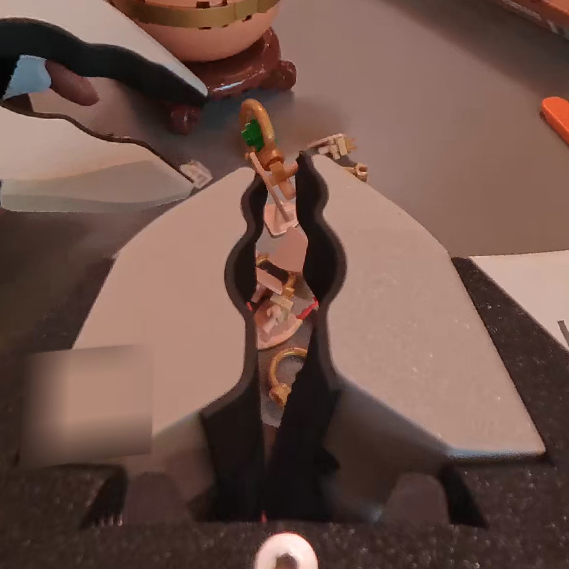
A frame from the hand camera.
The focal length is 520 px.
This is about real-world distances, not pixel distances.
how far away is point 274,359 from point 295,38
20.0 cm
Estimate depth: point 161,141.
Point 161,141 sits about 23.7 cm away.
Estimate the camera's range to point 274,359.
Depth: 17.9 cm.
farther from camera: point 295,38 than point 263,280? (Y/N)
Y
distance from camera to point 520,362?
Somewhere near 7.6 cm.
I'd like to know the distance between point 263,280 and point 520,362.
About 11.6 cm apart.
